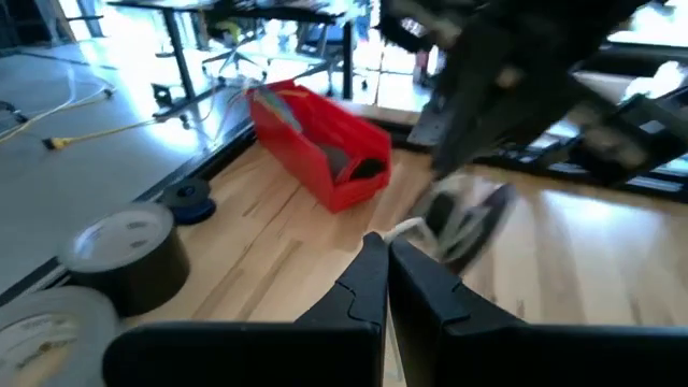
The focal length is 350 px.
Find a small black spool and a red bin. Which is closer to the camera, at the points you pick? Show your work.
Small black spool: pixel (187, 200), depth ≈ 47.9 cm
Red bin: pixel (333, 128), depth ≈ 58.3 cm
Depths: 47.9 < 58.3
Closer to the camera: small black spool
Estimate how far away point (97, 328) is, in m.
0.302
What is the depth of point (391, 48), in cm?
24.0
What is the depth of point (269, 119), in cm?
57.2
